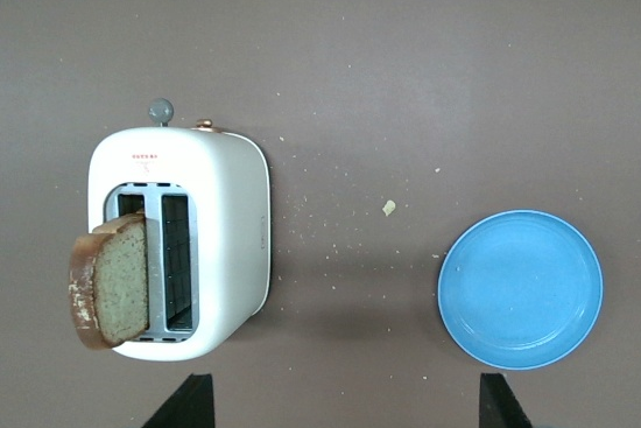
[request] Gripper-to-white toaster seen at x=198, y=181 alignment offset, please.
[reply] 15.0 centimetres to the left and 6.9 centimetres up
[request] Do you need to move left to be aligned with the blue plate seen at x=521, y=280?
[reply] no
[request] Tell me the distance between the camera and the blue plate seen at x=521, y=280.
[reply] approximately 55.9 centimetres
[request] how far in front of the tool tip is the white toaster seen at x=198, y=181, along the approach
[reply] approximately 24.6 centimetres
